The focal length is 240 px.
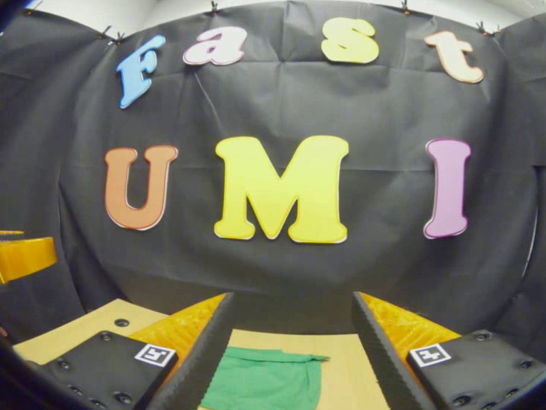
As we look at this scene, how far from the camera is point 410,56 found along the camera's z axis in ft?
1.791

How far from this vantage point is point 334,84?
0.588 metres

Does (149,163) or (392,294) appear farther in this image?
(149,163)

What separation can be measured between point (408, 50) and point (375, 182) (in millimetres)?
568

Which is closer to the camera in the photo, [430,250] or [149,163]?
[430,250]

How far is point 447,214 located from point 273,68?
2.305 ft

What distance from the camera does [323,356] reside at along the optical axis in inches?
19.72

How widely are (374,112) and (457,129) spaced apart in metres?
0.273

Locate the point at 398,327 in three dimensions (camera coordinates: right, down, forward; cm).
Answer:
(5.8, 6.8, 8.8)

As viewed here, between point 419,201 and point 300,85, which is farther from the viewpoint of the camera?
point 300,85

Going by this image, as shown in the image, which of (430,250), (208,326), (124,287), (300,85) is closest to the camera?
(208,326)

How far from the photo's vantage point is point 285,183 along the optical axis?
0.596 m

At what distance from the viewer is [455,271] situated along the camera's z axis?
0.521m

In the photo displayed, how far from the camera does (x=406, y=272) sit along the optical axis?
0.549 metres

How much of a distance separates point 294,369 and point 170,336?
54.4cm

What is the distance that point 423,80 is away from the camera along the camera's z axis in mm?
536

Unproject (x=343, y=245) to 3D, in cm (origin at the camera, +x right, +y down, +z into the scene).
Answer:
(17.5, 11.7, 57.4)

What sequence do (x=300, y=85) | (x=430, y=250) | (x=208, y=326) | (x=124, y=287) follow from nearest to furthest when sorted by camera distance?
(x=208, y=326)
(x=430, y=250)
(x=300, y=85)
(x=124, y=287)

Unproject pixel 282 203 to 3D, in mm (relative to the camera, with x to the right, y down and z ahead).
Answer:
(23, -3, 598)

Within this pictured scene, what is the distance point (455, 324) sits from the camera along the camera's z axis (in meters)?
0.523

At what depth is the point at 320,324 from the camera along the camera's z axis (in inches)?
23.58

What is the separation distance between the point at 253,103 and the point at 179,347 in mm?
667

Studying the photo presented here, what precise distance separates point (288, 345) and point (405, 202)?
0.552m
